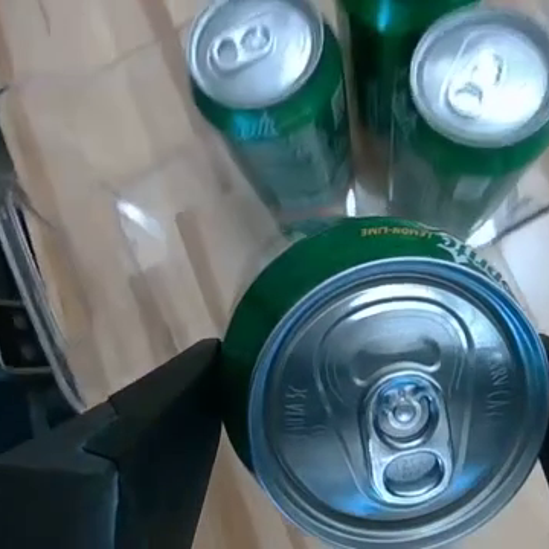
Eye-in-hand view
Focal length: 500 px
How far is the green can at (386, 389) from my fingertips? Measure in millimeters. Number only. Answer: 27
